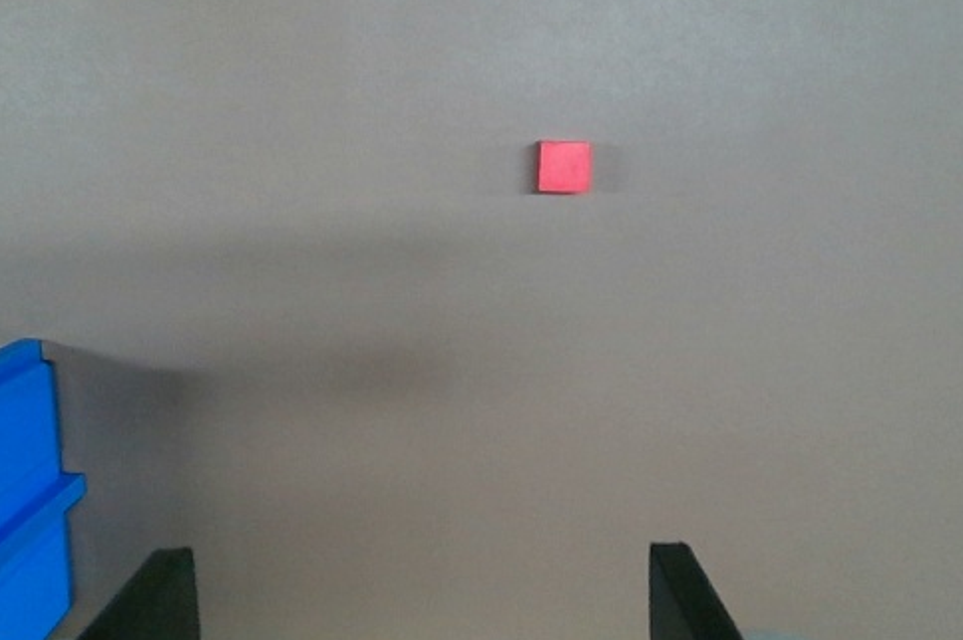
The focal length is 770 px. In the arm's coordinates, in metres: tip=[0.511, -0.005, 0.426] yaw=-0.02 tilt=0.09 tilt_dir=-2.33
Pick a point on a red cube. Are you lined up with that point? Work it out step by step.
Red cube: at (562, 167)
Going straight down, the gripper lands at: (489, 253)
Gap right in the image ≈ 0.053 m
Gap up in the image ≈ 0.065 m
Image right, in the arm's axes = (cos(yaw), sin(yaw)) = (cos(-0.02), sin(-0.02)) = (1.000, -0.020)
Image up, in the arm's axes = (-sin(yaw), cos(yaw)) = (0.020, 1.000)
Move = gap right * image right + gap up * image up = 0.053 * (1.000, -0.020) + 0.065 * (0.020, 1.000) = (0.054, 0.064) m
Goal = tip + move = (0.511, -0.005) + (0.054, 0.064) = (0.565, 0.059) m
Distance to move = sqrt(0.054^2 + 0.064^2) = 0.084 m
Lined up (within 0.02 m)? 0.084 >= 0.02, so no
